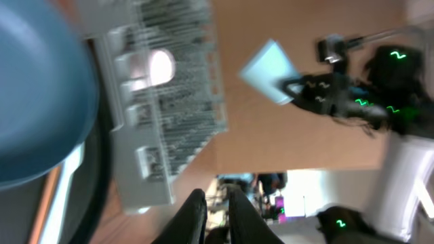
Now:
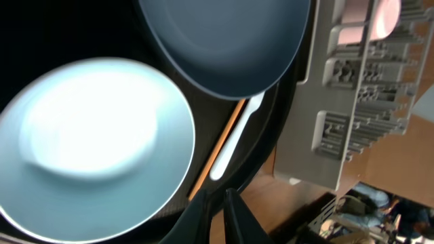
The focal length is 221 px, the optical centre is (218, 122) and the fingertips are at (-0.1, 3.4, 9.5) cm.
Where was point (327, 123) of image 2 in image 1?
[149, 155]
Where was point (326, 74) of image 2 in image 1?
[133, 119]
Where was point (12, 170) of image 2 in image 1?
out of view
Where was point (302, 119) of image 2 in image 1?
[128, 158]
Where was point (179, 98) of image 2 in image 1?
out of view
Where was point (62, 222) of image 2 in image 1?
out of view
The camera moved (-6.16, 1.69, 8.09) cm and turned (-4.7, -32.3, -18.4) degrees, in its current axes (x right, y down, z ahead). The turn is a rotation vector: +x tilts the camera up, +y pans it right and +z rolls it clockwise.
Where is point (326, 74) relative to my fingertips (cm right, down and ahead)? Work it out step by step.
Same point in image 1: (133, 119)
Lens distortion: small
Without the rotation = (133, 119) rotated by (4.7, 32.3, 18.4) degrees = (268, 95)
Shift in x = 268 - 326 = -58 px
Pixels from centre = 268 - 218 = 50 px
Depth = (focal length × move right - pixels from centre × move ahead) / shift = (221 × (-6.16) - 50 × 8.09) / (-58) = (-1361.36 - 404.5) / (-58) = -1765.86 / (-58) = 30.4 cm
Right of the camera = (x - centre x) × depth / focal length = (326 - 218) × 30.4 / 221 = 14.9 cm
Down from the camera = (y - centre y) × depth / focal length = (74 - 122) × 30.4 / 221 = -6.6 cm
From the fingertips = (right, down, depth) - fingertips = (14.9, -6.6, 30.4) - (-0.1, 3.4, 9.5) = (15.0, -10.0, 20.9) cm
Between the fingers? no
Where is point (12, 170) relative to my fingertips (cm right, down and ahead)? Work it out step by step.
Same point in image 1: out of view, so can't triangulate
Estimated depth ≈ 12.4 cm
Right of the camera = (x - centre x) × depth / focal length = (12 - 218) × 12.4 / 221 = -11.6 cm
Down from the camera = (y - centre y) × depth / focal length = (170 - 122) × 12.4 / 221 = 2.7 cm
From the fingertips = (right, down, depth) - fingertips = (-11.6, 2.7, 12.4) - (-0.1, 3.4, 9.5) = (-11.5, -0.7, 2.9) cm
Between the fingers? no
